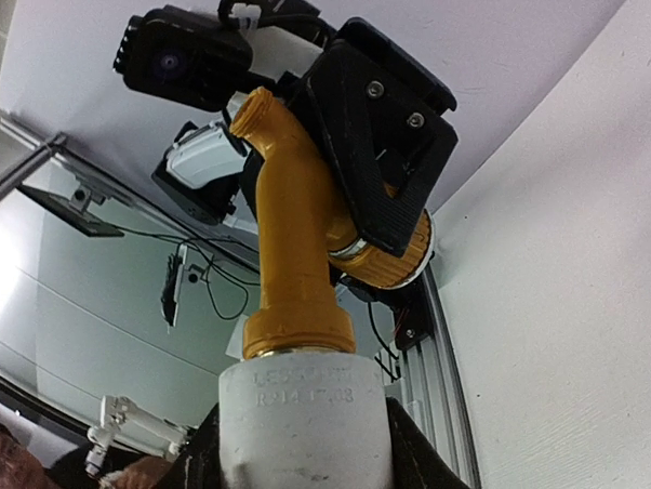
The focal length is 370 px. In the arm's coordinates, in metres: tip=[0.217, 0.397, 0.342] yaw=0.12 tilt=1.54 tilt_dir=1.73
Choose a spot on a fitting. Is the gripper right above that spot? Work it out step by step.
Fitting: at (304, 418)
Spot straight below the gripper: (619, 483)
Error right in the image ≈ 0.020 m, ignoring height (the point only appears left of the landing spot because of the viewpoint)
Error up in the image ≈ -0.018 m, ignoring height (the point only appears above the landing spot because of the viewpoint)
Image right, in the arm's axes = (cos(yaw), sin(yaw)) = (cos(0.12), sin(0.12)) = (0.993, 0.120)
Image up, in the arm's axes = (-sin(yaw), cos(yaw)) = (-0.120, 0.993)
Move = error right × image right + error up × image up = 0.020 × (0.993, 0.120) + (-0.018) × (-0.120, 0.993) = (0.022, -0.015) m
New position = tip + move = (0.217, 0.397) + (0.022, -0.015) = (0.239, 0.382) m
Length of the move = √(0.022² + (-0.015)²) = 0.027 m
Lined up (within 0.02 m)? 0.027 ≥ 0.02, so no
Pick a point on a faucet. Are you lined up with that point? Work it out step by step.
Faucet: at (296, 240)
Spot straight below the gripper: (619, 483)
Error right in the image ≈ 0.031 m, ignoring height (the point only appears left of the landing spot because of the viewpoint)
Error up in the image ≈ 0.028 m
Image right, in the arm's axes = (cos(yaw), sin(yaw)) = (cos(0.12), sin(0.12)) = (0.993, 0.120)
Image up, in the arm's axes = (-sin(yaw), cos(yaw)) = (-0.120, 0.993)
Move = error right × image right + error up × image up = 0.031 × (0.993, 0.120) + 0.028 × (-0.120, 0.993) = (0.027, 0.032) m
New position = tip + move = (0.217, 0.397) + (0.027, 0.032) = (0.244, 0.429) m
Length of the move = √(0.027² + 0.032²) = 0.042 m
Lined up (within 0.02 m)? 0.042 ≥ 0.02, so no
